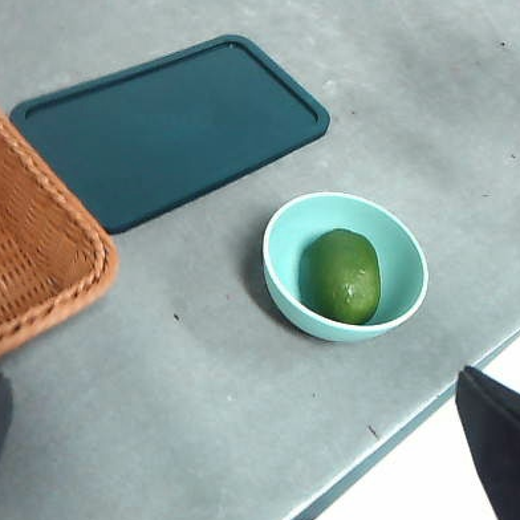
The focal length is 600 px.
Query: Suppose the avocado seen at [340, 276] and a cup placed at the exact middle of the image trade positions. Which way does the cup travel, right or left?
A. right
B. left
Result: A
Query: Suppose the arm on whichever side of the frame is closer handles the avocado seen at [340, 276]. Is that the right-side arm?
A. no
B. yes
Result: B
